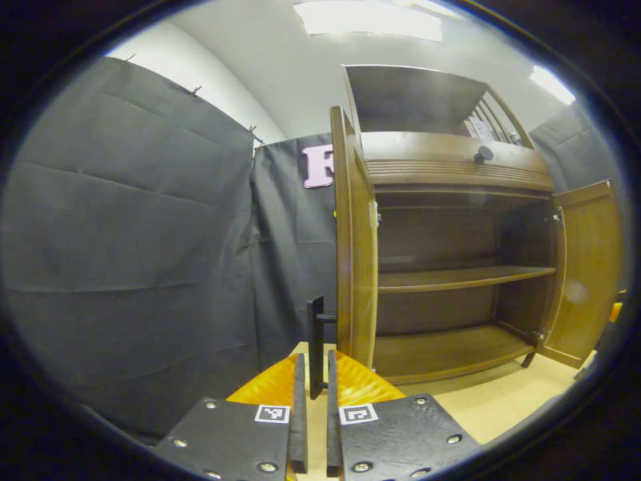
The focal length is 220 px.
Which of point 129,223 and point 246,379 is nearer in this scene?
point 129,223

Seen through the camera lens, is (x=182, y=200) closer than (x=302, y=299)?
Yes

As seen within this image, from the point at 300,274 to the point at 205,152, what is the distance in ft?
2.69

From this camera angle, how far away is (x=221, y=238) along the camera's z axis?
0.90 meters

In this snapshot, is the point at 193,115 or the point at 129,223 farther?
the point at 193,115

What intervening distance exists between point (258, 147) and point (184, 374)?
4.731 ft

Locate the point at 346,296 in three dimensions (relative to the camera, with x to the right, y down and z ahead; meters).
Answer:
(0.020, 0.048, 0.155)

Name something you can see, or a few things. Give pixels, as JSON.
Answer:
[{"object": "light wooden tabletop", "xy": [482, 400]}]

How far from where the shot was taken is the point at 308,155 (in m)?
1.14

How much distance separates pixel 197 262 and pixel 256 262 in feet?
1.05

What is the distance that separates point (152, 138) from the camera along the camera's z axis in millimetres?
544

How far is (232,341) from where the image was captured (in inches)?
32.27

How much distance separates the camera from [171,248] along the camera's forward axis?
644mm

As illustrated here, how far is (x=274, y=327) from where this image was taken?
0.96 m

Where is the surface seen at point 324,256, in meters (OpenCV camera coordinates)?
(0.021, 0.084, 1.010)

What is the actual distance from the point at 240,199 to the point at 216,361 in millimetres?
915

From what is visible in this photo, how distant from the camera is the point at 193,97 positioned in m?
0.71

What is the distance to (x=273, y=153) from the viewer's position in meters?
1.19
